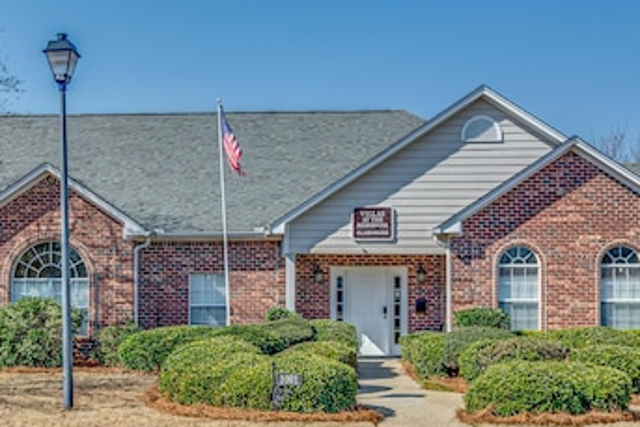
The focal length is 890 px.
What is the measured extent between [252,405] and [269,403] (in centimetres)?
24

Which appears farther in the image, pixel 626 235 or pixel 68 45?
pixel 626 235

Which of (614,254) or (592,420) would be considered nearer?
(592,420)

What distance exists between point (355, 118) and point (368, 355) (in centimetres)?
801

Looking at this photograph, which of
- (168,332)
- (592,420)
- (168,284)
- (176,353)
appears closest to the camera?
(592,420)

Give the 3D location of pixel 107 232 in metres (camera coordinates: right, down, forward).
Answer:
(-4.88, 0.42, 20.19)

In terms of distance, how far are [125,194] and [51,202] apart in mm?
2898

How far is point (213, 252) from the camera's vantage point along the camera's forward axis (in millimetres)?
21158

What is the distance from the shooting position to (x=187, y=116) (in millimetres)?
26940

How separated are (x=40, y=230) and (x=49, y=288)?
135 centimetres

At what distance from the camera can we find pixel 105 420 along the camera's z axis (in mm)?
11339

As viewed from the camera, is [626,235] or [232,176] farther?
[232,176]

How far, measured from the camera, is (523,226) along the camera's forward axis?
19813 mm

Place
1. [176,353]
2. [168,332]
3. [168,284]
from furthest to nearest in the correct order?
[168,284] → [168,332] → [176,353]

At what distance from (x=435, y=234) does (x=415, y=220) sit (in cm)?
120

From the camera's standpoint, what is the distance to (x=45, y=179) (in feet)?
65.0

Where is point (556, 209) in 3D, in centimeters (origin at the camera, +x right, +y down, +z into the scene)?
(503, -5, 1982)

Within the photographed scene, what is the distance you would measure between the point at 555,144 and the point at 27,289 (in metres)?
12.7

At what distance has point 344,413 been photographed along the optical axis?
11.8m

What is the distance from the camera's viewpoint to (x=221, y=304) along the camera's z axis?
69.0ft

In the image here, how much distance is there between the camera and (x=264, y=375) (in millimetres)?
11851

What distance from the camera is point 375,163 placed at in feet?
68.9

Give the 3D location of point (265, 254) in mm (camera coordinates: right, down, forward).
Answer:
(-1295, 979, 21280)
